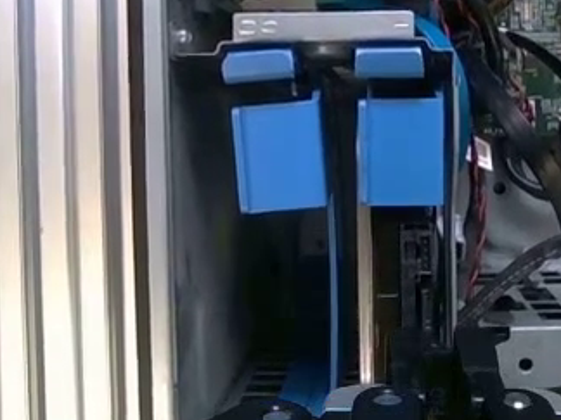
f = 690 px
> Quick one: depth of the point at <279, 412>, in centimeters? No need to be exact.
11
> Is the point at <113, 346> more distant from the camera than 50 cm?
no
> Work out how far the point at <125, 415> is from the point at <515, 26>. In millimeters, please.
258
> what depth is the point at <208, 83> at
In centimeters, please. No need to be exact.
18
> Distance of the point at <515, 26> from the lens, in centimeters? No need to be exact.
28
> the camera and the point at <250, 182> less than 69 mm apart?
no
